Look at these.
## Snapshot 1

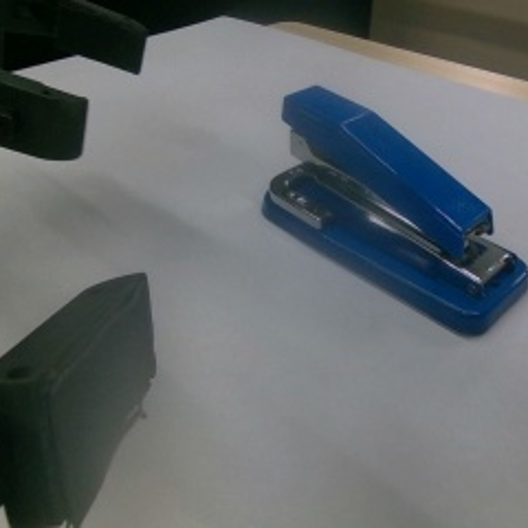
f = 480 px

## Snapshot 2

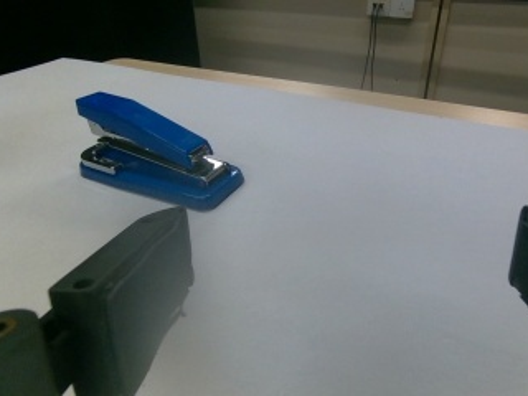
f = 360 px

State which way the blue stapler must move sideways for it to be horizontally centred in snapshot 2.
right
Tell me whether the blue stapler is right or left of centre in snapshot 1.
right
